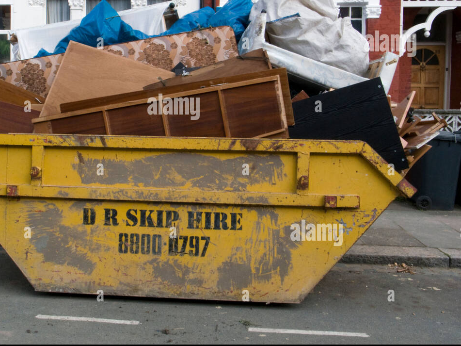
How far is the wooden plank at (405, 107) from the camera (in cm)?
502.3
